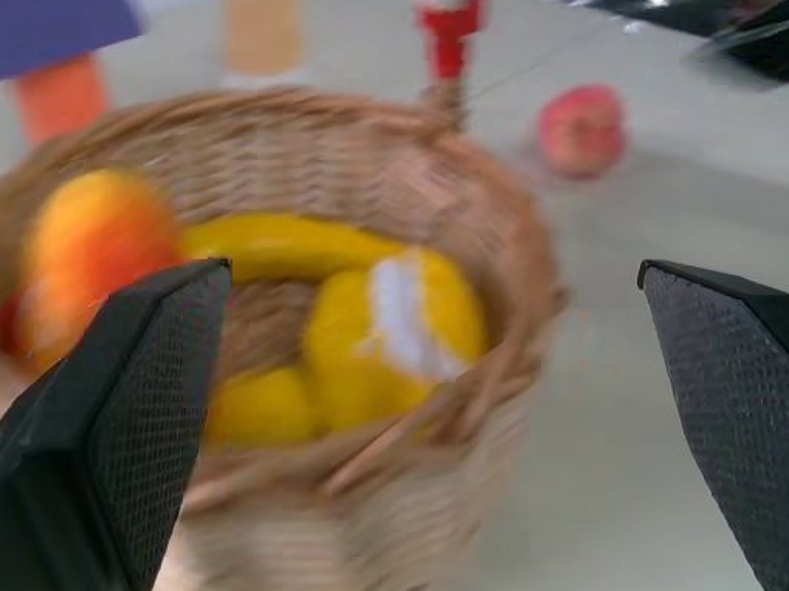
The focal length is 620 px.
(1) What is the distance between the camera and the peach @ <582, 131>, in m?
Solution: about 0.393 m
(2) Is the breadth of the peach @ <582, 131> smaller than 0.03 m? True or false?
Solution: false
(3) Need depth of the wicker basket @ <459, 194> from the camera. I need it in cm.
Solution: about 25.4 cm
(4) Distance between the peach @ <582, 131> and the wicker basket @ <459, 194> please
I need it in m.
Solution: about 0.177 m
